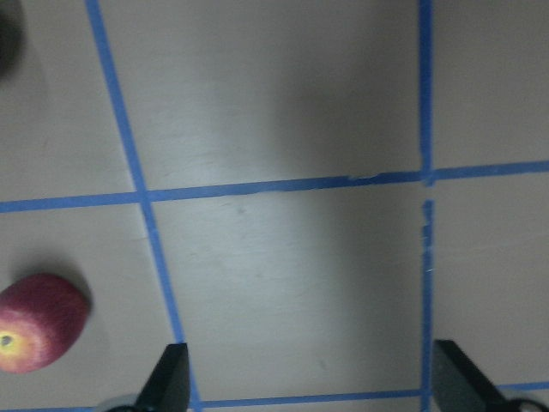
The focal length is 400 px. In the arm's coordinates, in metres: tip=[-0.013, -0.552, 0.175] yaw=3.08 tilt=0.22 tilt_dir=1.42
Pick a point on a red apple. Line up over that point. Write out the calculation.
Red apple: at (38, 322)
Where the gripper would land: (296, 202)
Error right in the image: about -0.210 m
Error up in the image: about -0.082 m
Image right, in the arm's axes = (cos(yaw), sin(yaw)) = (cos(3.08), sin(3.08)) = (-0.998, 0.062)
Image up, in the arm's axes = (-sin(yaw), cos(yaw)) = (-0.062, -0.998)
Move = error right * image right + error up * image up = -0.210 * (-0.998, 0.062) + (-0.082) * (-0.062, -0.998) = (0.215, 0.069) m
Target = tip + move = (-0.013, -0.552) + (0.215, 0.069) = (0.202, -0.483) m
Distance to move = sqrt(0.215^2 + 0.069^2) = 0.226 m
Lined up before the move (within 0.02 m)? 0.226 >= 0.02, so no
